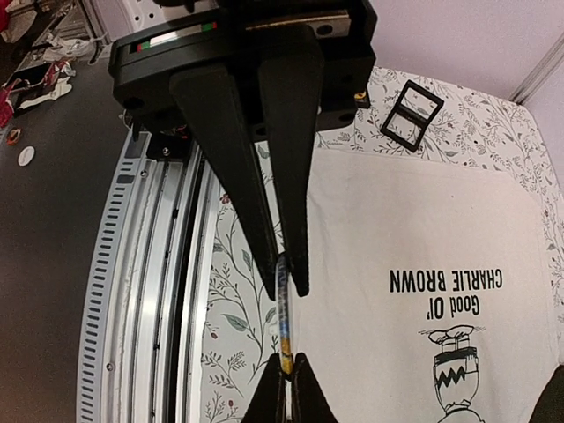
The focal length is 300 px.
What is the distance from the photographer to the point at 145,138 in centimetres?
43.6

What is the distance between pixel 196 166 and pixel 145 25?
0.700ft

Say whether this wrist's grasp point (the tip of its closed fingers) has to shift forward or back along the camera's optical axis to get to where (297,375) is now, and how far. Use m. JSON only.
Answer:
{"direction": "back", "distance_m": 0.020}

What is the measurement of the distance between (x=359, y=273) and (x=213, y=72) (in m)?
0.340

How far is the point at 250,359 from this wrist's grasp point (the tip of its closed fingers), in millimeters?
270

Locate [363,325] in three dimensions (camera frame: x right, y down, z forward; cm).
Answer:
(10.1, 14.5, 35.1)

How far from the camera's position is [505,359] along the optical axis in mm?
334

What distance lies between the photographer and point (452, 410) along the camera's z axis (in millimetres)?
306

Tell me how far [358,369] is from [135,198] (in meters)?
0.378

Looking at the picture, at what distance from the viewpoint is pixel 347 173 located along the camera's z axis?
17.07 inches

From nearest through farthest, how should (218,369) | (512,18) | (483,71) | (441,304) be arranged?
1. (218,369)
2. (441,304)
3. (512,18)
4. (483,71)

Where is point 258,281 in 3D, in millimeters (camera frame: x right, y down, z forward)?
(-31, 88, 367)

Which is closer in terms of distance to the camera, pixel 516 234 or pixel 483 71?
pixel 516 234

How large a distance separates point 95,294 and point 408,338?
419 mm

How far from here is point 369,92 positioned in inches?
19.99

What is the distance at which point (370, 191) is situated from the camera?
425mm

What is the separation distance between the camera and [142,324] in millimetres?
333

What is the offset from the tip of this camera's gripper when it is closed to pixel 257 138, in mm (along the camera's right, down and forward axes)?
(-14, -88, 51)

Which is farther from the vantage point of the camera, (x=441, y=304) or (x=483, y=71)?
(x=483, y=71)

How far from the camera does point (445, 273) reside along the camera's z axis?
1.258ft

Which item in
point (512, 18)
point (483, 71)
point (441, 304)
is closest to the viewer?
point (441, 304)

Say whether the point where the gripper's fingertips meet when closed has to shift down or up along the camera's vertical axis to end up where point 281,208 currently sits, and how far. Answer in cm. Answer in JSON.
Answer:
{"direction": "up", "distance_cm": 5.3}

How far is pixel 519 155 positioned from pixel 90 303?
808mm

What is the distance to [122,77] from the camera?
3.32 inches

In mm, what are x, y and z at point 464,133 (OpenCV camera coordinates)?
(348, -147, 492)

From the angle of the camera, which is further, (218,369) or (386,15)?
(386,15)

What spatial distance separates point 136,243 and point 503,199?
1.977 ft
